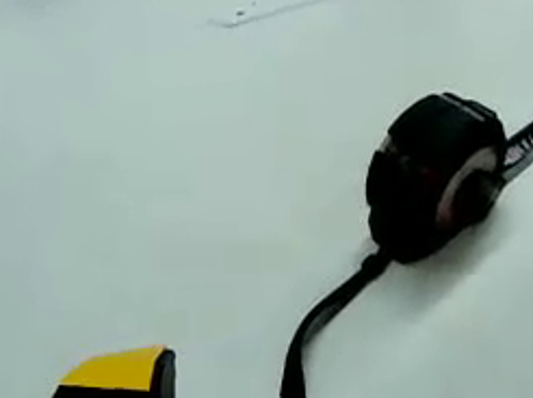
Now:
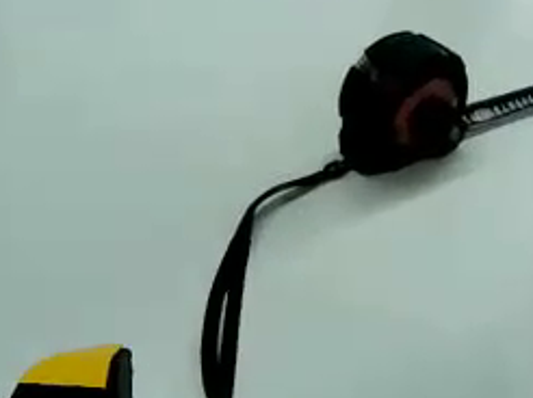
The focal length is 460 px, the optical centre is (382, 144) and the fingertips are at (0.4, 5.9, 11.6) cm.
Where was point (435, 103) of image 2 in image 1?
[477, 176]
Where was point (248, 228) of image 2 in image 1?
[297, 366]
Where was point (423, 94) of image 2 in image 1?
[464, 172]
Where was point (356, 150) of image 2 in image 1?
[393, 241]
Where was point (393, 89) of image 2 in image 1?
[430, 174]
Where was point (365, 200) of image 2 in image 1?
[413, 294]
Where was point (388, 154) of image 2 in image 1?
[430, 240]
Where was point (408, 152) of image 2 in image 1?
[450, 231]
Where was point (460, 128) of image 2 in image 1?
[498, 186]
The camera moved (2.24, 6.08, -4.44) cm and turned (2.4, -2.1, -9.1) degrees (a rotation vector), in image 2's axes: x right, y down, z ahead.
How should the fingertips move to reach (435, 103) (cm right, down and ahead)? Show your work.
Same point in image 1: (477, 176)
Lens distortion: small
Corrected for the turn = (477, 176) rotated by (-2.4, 2.1, 9.1) degrees = (487, 212)
Shift in y = 212 − 103 = 109 px
Pixels from centre = 212 − 144 = 68 px
Depth = (focal length × move down − pixels from centre × move ahead) ÷ shift = (460 × 6.08 − 68 × (-4.44)) ÷ 109 = (2796.8 − (-301.92)) ÷ 109 = 3098.72 ÷ 109 = 28.4 cm
Right of the camera = (x − centre x) × depth ÷ focal length = (435 − 382) × 28.4 ÷ 460 = 3.3 cm
Down from the camera = (y − centre y) × depth ÷ focal length = (103 − 144) × 28.4 ÷ 460 = -2.5 cm
Offset = (right, down, depth) − fingertips = (3.3, -2.5, 28.4) − (0.4, 5.9, 11.6) = (2.9, -8.4, 16.8) cm
Between the fingers? no
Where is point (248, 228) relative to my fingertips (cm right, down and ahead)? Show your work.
Same point in image 1: (297, 366)
Lens distortion: too large to triangulate
Estimated depth ≈ 24.0 cm
Right of the camera ≈ -7.3 cm
Down from the camera ≈ 4.6 cm
Offset = (right, down, depth) − fingertips = (-7.3, 4.6, 24.0) − (0.4, 5.9, 11.6) = (-7.7, -1.3, 12.4) cm
Between the fingers? no
